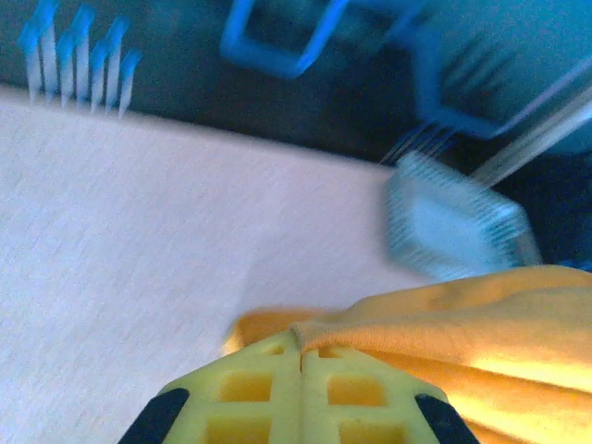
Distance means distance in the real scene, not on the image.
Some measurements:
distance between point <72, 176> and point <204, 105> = 9 in
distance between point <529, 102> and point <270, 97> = 20 in
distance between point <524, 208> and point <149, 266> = 30 in
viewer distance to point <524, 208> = 31 in
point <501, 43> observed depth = 22 in
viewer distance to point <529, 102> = 27 in
